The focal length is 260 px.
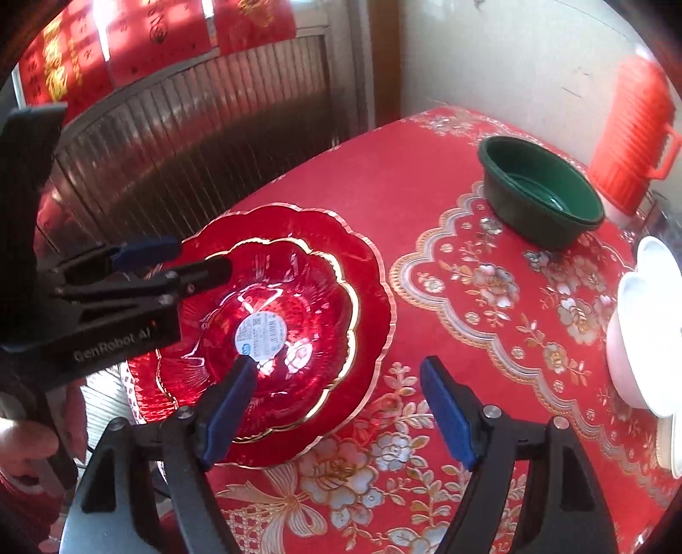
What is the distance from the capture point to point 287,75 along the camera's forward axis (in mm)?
421

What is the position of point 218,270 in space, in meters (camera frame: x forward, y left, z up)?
(0.139, 0.069, 0.010)

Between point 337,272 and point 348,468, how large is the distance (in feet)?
0.461

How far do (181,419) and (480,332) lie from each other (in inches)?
8.02

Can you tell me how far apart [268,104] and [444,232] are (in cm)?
46.0

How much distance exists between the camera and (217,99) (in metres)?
0.361

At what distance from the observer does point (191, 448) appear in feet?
0.191

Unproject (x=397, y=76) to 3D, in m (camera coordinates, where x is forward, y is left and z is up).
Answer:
(0.552, -0.168, 0.604)

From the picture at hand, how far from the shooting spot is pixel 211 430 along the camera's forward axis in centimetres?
6.7

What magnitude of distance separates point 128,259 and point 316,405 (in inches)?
6.13

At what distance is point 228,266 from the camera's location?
14.6cm

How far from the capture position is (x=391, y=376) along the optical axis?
177 mm

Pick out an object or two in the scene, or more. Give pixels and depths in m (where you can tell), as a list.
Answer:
- scalloped red plate (366, 272): 0.177 m
- tablecloth (489, 298): 0.202 m
- red glass bowl (273, 329)

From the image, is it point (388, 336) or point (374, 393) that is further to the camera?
point (374, 393)

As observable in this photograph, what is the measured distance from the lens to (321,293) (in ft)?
0.661

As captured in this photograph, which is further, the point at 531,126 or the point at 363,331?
the point at 531,126

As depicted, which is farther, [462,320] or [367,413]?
[462,320]

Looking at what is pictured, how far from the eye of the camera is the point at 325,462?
147 millimetres
